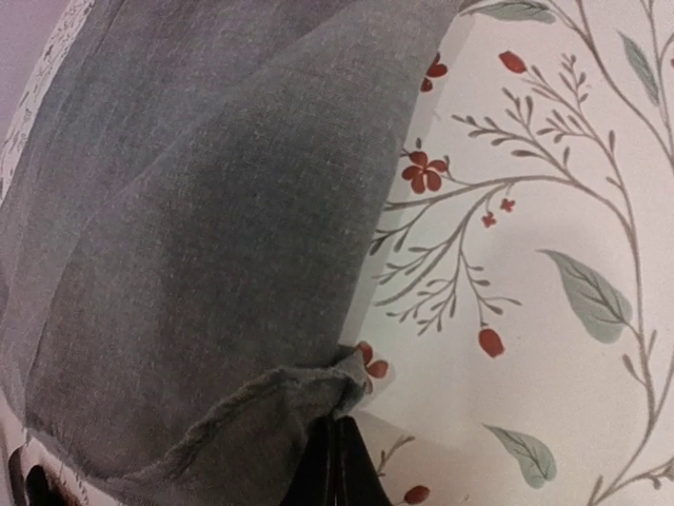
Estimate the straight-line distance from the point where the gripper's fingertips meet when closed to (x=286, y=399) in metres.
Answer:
0.02

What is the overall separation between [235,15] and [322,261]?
0.394 ft

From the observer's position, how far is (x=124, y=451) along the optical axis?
4.43 inches

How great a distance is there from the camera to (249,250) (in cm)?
9.9

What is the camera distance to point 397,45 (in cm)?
9.0

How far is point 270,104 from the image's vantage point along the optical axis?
0.10 m

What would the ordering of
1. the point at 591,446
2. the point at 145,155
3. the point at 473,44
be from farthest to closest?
the point at 145,155 → the point at 473,44 → the point at 591,446

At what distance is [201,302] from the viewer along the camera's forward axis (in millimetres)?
104

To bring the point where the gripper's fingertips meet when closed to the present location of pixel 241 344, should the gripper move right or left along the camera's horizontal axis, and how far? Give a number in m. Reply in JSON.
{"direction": "left", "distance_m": 0.027}

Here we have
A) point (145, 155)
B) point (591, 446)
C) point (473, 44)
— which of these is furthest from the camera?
point (145, 155)

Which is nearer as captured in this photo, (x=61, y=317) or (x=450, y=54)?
(x=450, y=54)

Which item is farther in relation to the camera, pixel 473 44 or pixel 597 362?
pixel 473 44

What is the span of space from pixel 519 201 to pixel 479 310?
3.1 centimetres

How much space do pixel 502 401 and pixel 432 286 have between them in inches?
1.45

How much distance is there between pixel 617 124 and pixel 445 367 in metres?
0.09

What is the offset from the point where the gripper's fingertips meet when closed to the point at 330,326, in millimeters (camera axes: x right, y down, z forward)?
(-1, -31, 0)

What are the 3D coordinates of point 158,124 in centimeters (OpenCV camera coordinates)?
(-7.5, -5.2, 13.4)

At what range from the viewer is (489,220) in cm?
8.9

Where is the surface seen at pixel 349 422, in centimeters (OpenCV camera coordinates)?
(0.4, 4.5, 8.6)

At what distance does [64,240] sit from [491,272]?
0.630ft

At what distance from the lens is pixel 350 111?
3.60 inches

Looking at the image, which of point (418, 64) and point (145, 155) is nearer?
point (418, 64)

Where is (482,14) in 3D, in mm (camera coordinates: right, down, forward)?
(50, -78, 96)

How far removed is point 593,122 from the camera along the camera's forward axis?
3.16 inches

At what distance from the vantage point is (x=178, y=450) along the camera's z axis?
0.341 feet

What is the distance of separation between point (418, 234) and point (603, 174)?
5.7 centimetres

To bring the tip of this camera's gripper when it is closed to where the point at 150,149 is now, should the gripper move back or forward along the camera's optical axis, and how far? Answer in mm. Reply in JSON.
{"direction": "forward", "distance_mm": 39}
